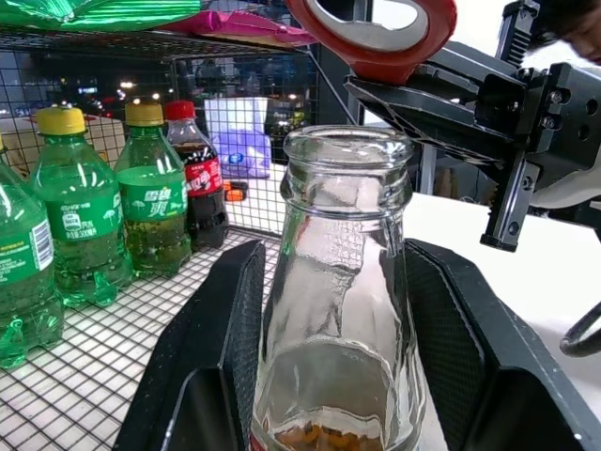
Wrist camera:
- pixel (57, 176) depth (from camera): 26.3 cm.
- pixel (368, 91) depth estimate: 12.7 cm.
- pixel (391, 82) → pixel (368, 91) length: 0.9 cm.
- depth reading for pixel (391, 82): 12.7 cm.
- lens-to-pixel (241, 178) distance: 66.9 cm.
- pixel (516, 84) distance from lens: 14.1 cm.
